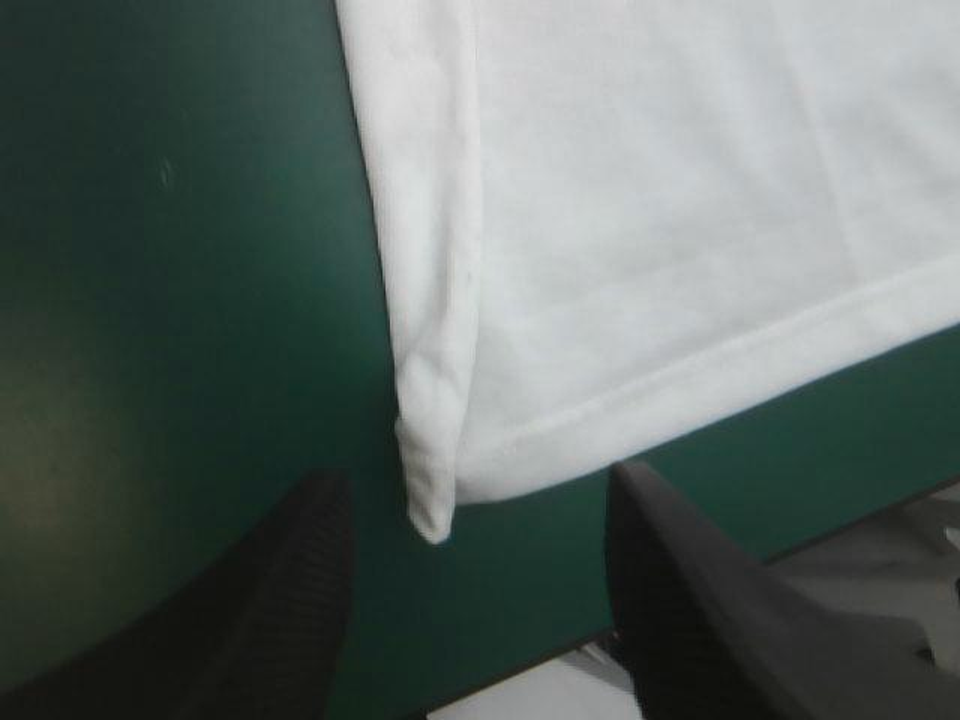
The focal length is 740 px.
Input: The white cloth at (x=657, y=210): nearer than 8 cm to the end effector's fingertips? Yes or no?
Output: no
